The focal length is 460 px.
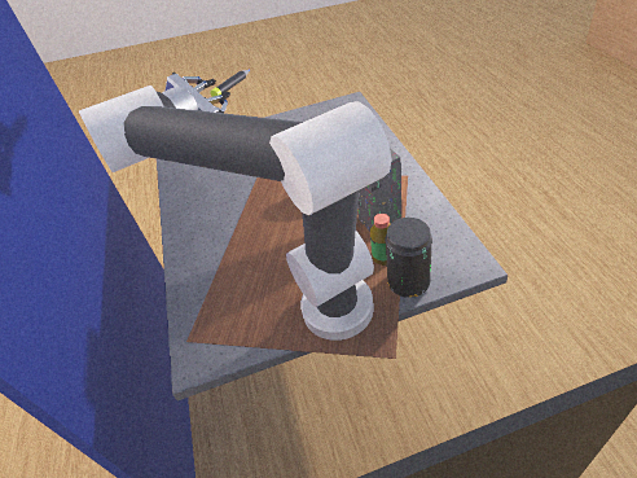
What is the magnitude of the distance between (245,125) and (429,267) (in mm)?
456

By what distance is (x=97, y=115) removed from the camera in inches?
28.12

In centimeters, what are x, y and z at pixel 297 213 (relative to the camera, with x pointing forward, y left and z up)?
(114.1, 5.2, 6.5)

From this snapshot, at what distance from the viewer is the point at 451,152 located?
2333 millimetres

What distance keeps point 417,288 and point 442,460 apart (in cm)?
37.0

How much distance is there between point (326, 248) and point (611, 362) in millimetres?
1272

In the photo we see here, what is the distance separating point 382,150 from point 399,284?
0.396m

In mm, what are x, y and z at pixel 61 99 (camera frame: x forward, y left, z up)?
(1269, 701, 383)

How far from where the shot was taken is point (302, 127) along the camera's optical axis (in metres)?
0.548

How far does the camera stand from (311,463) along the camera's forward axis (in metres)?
1.393

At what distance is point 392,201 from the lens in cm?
99.4

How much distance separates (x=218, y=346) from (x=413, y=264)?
1.344 feet

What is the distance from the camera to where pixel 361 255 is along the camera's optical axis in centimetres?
78.4

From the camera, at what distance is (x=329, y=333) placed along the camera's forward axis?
0.858 m

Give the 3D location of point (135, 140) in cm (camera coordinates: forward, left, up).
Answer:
(71.5, 28.2, 15.3)

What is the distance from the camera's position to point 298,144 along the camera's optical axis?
528 mm

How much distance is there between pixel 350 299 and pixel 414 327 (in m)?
0.883

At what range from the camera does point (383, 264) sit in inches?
38.77
